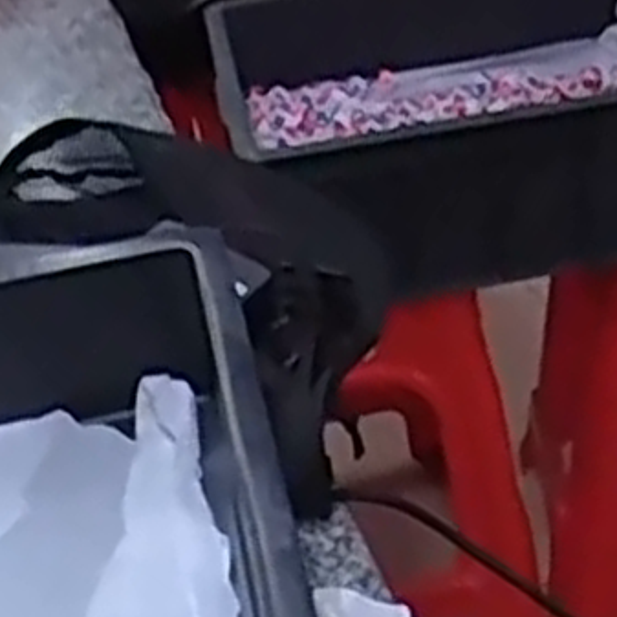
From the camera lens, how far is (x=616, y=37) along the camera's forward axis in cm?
149.1

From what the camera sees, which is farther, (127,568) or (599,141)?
(599,141)

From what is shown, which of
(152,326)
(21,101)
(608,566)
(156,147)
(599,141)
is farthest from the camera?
(608,566)

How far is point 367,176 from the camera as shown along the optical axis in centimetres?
127.7

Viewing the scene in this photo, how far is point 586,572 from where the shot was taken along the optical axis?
1590mm

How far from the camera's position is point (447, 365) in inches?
50.36

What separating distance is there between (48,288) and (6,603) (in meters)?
0.162

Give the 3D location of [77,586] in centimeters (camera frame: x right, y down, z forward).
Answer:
(-10.4, 12.5, 60.0)

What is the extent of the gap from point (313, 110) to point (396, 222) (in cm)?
17.9

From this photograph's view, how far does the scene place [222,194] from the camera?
0.818 meters

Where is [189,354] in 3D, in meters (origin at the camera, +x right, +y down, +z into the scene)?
(-0.060, 0.024, 0.681)

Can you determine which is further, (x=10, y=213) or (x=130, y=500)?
(x=10, y=213)

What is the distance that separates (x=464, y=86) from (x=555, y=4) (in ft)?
0.518

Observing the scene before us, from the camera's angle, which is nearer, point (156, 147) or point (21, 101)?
point (156, 147)

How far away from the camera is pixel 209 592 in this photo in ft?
1.867

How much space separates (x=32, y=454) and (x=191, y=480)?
9.4 centimetres

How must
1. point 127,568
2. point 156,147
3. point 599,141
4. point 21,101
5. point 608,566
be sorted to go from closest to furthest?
1. point 127,568
2. point 156,147
3. point 21,101
4. point 599,141
5. point 608,566

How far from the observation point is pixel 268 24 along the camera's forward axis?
1444 millimetres

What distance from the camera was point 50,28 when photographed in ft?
3.938

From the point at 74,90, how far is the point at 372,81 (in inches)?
17.89

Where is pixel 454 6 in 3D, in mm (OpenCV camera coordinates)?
(156, -316, 1459)

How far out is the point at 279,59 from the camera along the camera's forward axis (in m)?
1.471

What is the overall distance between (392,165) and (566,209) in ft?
0.550
